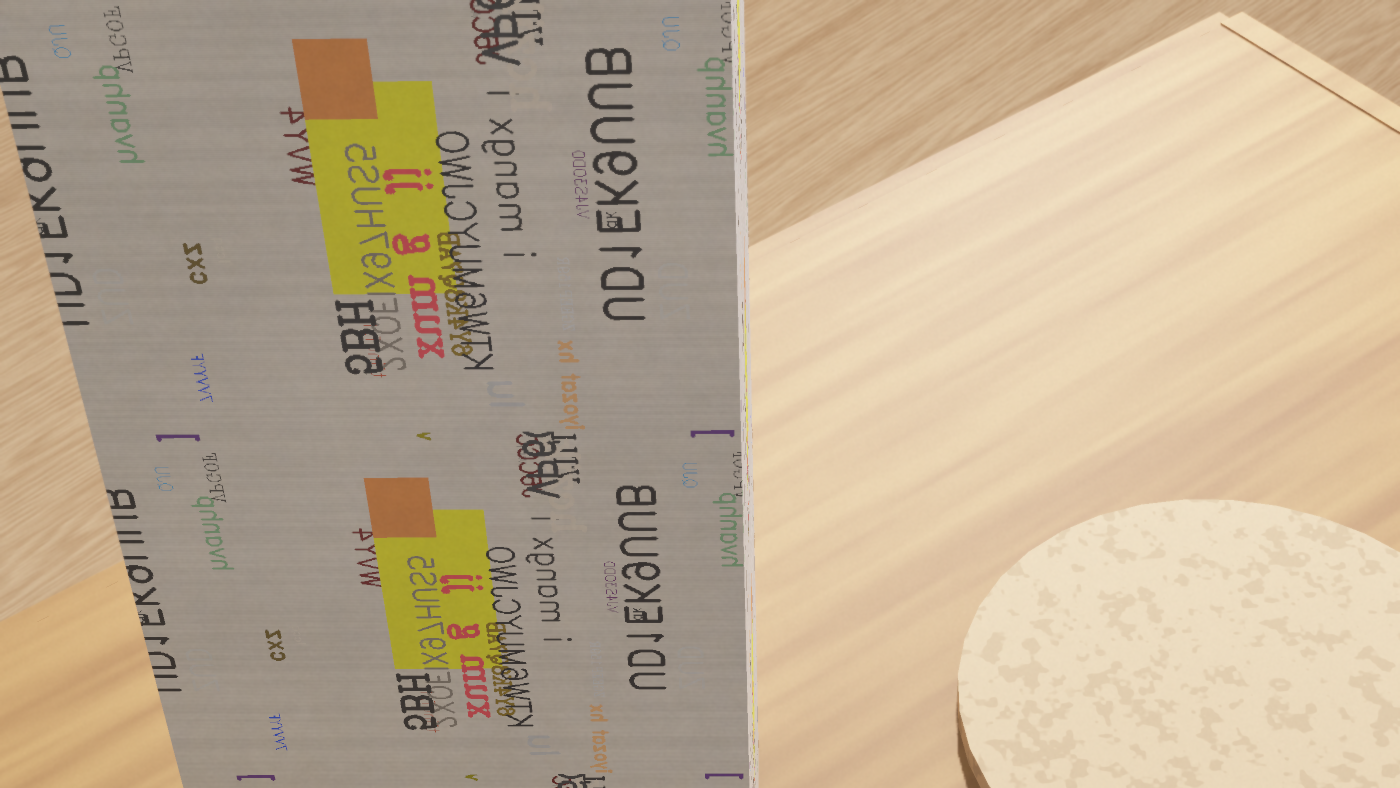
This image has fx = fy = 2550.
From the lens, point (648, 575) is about 0.284 m away.
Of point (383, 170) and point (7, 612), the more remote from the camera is point (7, 612).
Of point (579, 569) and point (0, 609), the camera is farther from point (0, 609).
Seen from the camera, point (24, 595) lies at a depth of 2.139 m.
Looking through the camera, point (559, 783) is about 0.309 m away.
